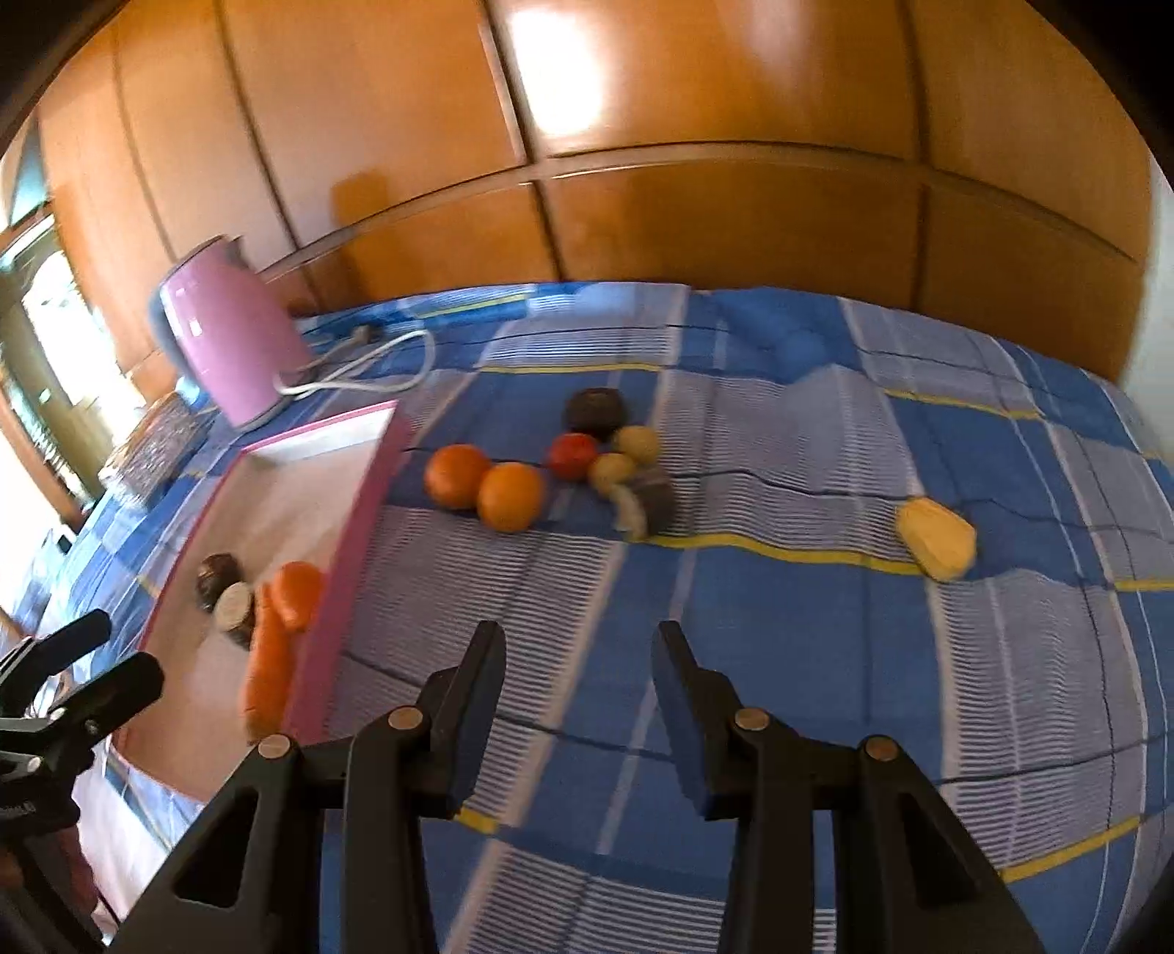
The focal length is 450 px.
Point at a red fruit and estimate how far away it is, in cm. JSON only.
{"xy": [572, 452], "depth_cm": 26.1}
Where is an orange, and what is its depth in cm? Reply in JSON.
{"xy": [511, 494], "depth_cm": 23.9}
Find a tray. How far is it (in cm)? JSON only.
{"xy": [299, 494], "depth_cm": 31.4}
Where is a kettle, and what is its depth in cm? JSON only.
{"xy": [226, 332], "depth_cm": 37.2}
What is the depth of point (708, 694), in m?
0.088
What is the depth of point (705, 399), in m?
0.297
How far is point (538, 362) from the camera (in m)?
0.372
